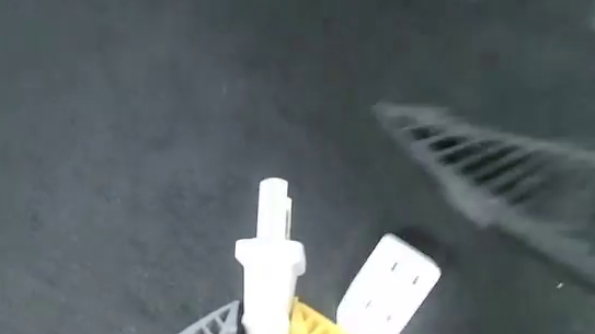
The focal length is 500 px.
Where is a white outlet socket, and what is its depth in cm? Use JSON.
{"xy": [387, 291], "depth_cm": 23.9}
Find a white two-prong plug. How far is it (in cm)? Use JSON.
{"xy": [266, 295], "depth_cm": 12.3}
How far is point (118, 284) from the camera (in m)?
0.28
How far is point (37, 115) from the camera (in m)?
0.27
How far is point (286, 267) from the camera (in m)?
0.12
